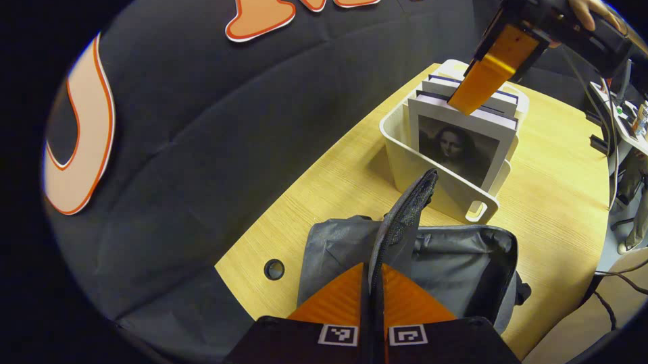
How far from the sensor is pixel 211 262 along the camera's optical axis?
486mm

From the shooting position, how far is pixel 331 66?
1.309 ft

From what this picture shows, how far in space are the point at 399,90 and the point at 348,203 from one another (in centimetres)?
50.0

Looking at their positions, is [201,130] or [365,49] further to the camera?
[365,49]

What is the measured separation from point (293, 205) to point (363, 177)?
0.188 m

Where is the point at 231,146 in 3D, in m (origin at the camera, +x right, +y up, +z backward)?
(-0.167, 0.068, -0.356)

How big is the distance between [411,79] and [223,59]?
689 mm

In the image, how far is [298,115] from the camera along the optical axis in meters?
0.431

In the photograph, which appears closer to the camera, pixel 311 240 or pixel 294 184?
pixel 311 240

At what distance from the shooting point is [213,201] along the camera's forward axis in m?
0.392

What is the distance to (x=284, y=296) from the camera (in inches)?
15.81

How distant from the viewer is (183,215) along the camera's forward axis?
34.5cm

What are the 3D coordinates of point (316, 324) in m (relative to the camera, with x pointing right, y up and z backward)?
(-0.007, -0.064, -0.069)

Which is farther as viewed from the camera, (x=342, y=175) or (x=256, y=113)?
(x=342, y=175)

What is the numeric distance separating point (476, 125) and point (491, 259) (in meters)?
0.267

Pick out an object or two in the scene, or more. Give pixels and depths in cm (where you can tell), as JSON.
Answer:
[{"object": "grey schoolbag", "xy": [469, 262], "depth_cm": 28.9}, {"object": "white bookshelf bin", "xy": [408, 167], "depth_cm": 35.5}, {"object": "wooden table", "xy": [563, 200]}]

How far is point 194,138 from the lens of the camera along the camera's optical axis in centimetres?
29.0

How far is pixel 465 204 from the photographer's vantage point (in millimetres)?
305
